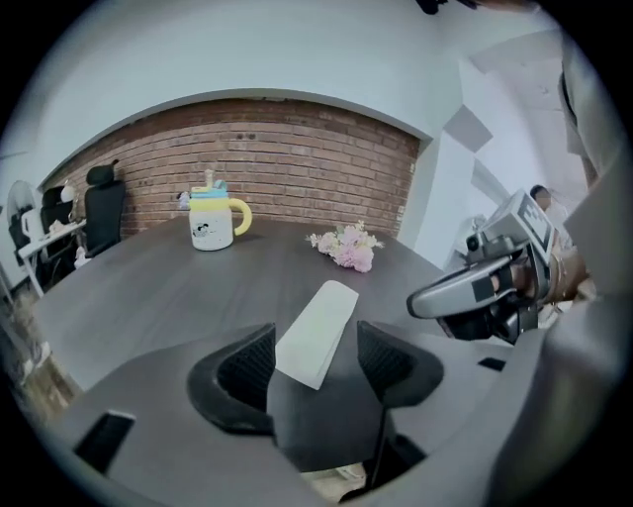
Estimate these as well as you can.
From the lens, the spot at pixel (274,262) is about 35.5 cm away.
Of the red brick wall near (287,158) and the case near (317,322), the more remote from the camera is the red brick wall.
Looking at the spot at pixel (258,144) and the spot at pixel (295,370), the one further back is the spot at pixel (258,144).
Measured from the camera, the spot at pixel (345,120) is 68.6 cm away.
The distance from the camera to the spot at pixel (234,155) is 69.1 cm.
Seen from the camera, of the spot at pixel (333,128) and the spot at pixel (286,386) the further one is the spot at pixel (333,128).
